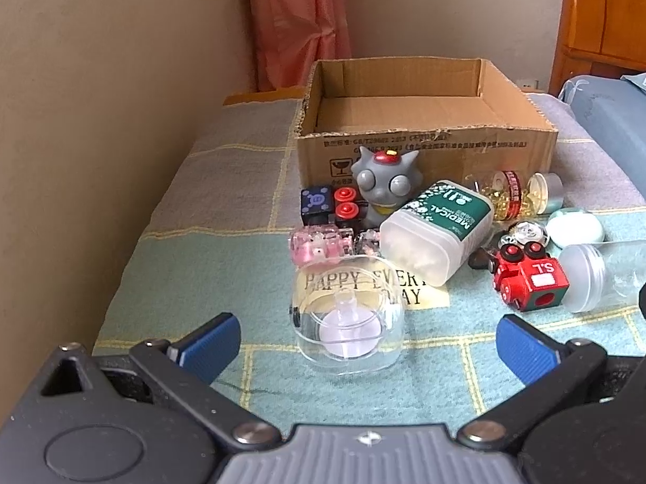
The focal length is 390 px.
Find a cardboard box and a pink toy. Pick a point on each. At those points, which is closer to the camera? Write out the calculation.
Cardboard box: pixel (389, 109), depth ≈ 51.8 cm
Pink toy: pixel (319, 242), depth ≈ 31.0 cm
Depths: 31.0 < 51.8
Closer to the camera: pink toy
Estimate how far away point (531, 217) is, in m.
0.352
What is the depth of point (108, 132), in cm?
36.9
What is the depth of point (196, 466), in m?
0.048
